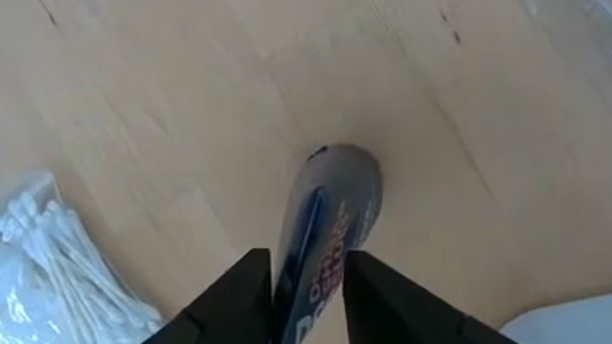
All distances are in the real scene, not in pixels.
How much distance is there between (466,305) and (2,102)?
20.3cm

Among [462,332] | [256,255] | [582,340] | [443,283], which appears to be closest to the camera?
[462,332]

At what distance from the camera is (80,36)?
193 mm

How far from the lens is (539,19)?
166 millimetres

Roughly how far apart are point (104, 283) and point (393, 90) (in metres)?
0.134

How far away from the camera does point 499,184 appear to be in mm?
178

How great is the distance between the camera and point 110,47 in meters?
0.192

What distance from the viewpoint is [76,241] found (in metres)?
0.199

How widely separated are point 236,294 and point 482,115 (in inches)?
4.86

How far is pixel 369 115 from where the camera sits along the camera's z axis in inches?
7.11

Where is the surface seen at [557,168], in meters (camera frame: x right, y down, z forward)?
(0.082, -0.001, 0.174)

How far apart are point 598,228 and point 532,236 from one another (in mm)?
20

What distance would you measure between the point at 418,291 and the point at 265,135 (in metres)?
0.113

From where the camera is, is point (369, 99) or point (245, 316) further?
point (369, 99)

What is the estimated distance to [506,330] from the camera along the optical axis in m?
0.184

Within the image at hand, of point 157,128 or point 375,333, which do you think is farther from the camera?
point 157,128

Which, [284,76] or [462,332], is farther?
[284,76]

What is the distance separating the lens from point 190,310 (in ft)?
0.242

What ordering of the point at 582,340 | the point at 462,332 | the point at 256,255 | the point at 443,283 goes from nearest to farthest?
the point at 462,332, the point at 256,255, the point at 582,340, the point at 443,283

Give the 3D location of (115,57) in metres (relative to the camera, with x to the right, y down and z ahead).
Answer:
(-0.074, -0.045, 0.192)

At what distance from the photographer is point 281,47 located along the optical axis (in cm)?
18.1

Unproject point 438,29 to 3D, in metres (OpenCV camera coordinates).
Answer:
(0.043, -0.047, 0.171)

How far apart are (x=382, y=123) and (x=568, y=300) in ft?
0.292
